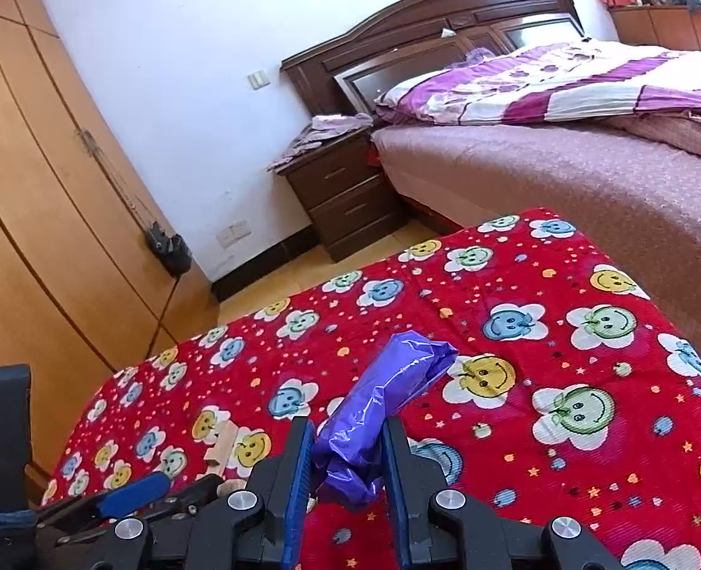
Question: i need the depth for point x=117, y=215
[a] 126.5 centimeters
[b] 187.3 centimeters
[c] 85.4 centimeters
Answer: a

Question: Along the viewing direction, how far away is point x=187, y=306?
[a] 266.1 centimeters
[b] 459.3 centimeters
[c] 154.2 centimeters
[d] 89.3 centimeters
Answer: c

Question: nearer the camera? the purple quilt at pixel x=573, y=95 or the crumpled purple bag at pixel x=390, y=395
[a] the purple quilt
[b] the crumpled purple bag
Answer: b

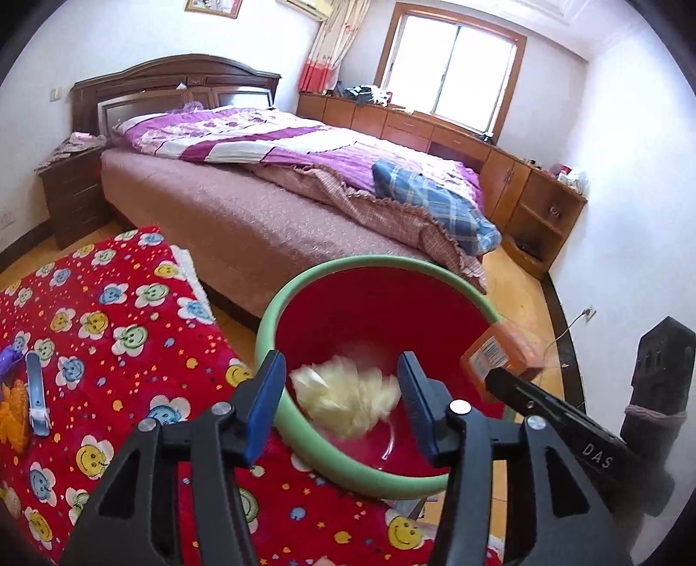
Question: i need the depth for the bed at pixel x=261, y=209
[a] 113.4 centimeters
[b] 64.3 centimeters
Answer: b

Question: Along the viewing direction, how far away is the box at pixel x=500, y=353?
[a] 24.6 centimeters
[b] 15.4 centimeters
Answer: b

Question: nearer the camera? point x=462, y=124 or point x=521, y=209
[a] point x=462, y=124
[b] point x=521, y=209
Answer: b

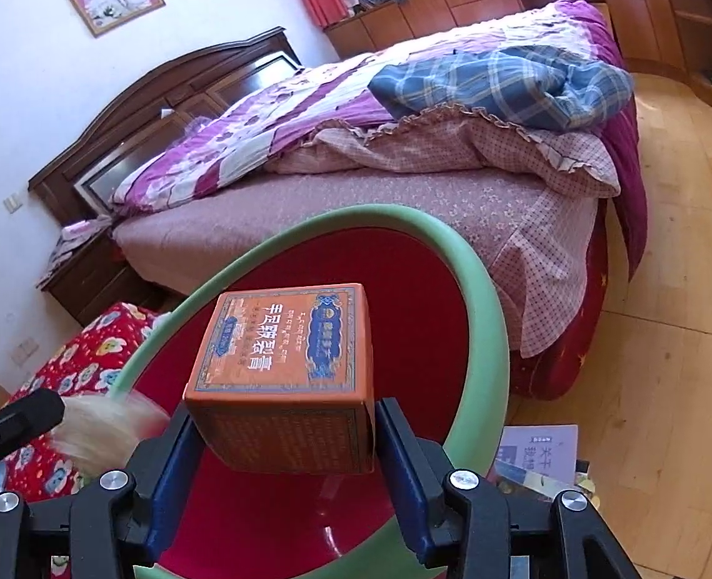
Question: i need the depth for point x=14, y=487
[a] 21.9 centimeters
[b] 14.0 centimeters
[c] 34.5 centimeters
Answer: a

Question: Along the viewing direction, how far away is the orange printed box at pixel x=288, y=372?
[a] 9.7 centimeters
[b] 2.8 centimeters
[c] 6.4 centimeters
[d] 4.3 centimeters
Answer: a

Question: nearer the camera? point x=537, y=504 or point x=55, y=58
[a] point x=55, y=58
[b] point x=537, y=504
Answer: b

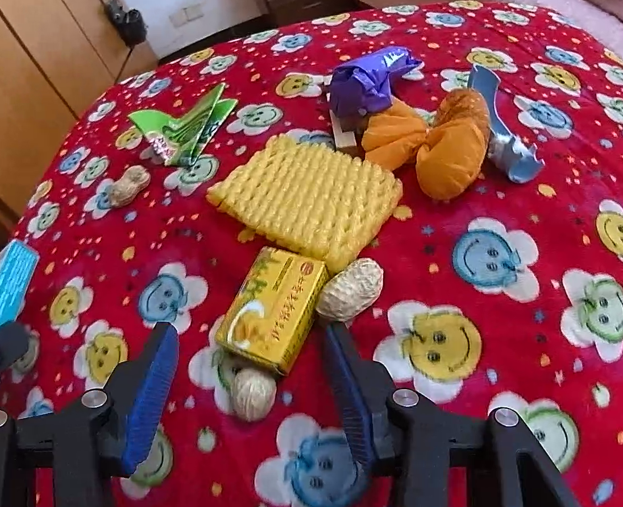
Question: i need the depth for point x=83, y=376
[a] 13.7 centimeters
[b] 7.8 centimeters
[c] 24.0 centimeters
Answer: a

Question: Along the viewing direction, how far away is the orange wrapper at pixel x=438, y=147?
[a] 6.7 centimeters
[b] 13.8 centimeters
Answer: b

